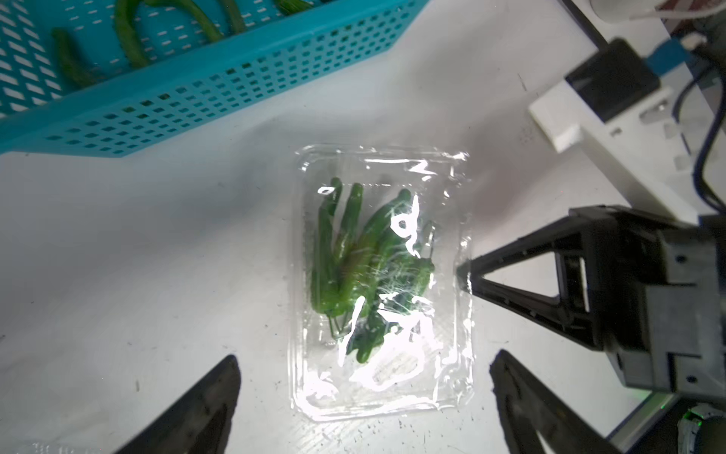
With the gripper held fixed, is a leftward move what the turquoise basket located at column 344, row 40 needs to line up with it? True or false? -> False.
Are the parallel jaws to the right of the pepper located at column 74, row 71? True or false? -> True.
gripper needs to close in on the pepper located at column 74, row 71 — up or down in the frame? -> Up.
